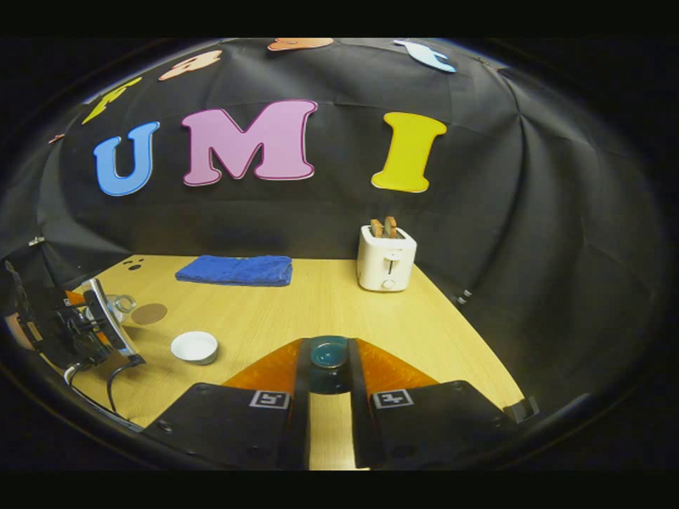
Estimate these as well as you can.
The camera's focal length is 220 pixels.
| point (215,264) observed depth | 624 mm |
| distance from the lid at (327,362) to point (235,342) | 303 mm |
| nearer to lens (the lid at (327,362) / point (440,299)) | The lid at (327,362) |
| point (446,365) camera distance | 290 mm |
